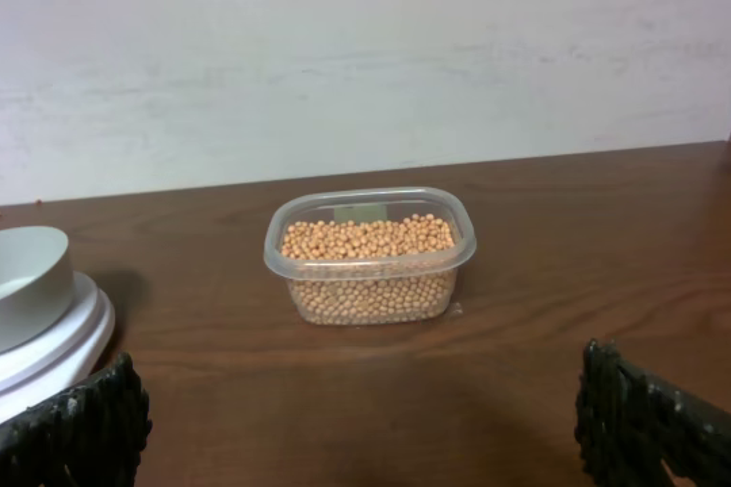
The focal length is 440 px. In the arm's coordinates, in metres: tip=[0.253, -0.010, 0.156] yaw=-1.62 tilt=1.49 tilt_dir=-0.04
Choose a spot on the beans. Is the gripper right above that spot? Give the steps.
Beans: pixel (367, 237)
Spot straight below the gripper: below the picture
Offset right in the picture ≈ 0.002 m
Offset up in the picture ≈ 0.251 m
Picture right, in the arm's axes = (cos(yaw), sin(yaw)) = (cos(-1.62), sin(-1.62)) = (-0.049, -0.999)
Picture up, in the arm's axes = (-sin(yaw), cos(yaw)) = (0.999, -0.049)
Move = offset right * picture right + offset up * picture up = 0.002 * (-0.049, -0.999) + 0.251 * (0.999, -0.049) = (0.251, -0.014) m
New position = tip + move = (0.253, -0.010) + (0.251, -0.014) = (0.504, -0.024) m
Distance to move = sqrt(0.251^2 + (-0.014)^2) = 0.251 m
Lined up (within 0.02 m)? 0.251 >= 0.02, so no
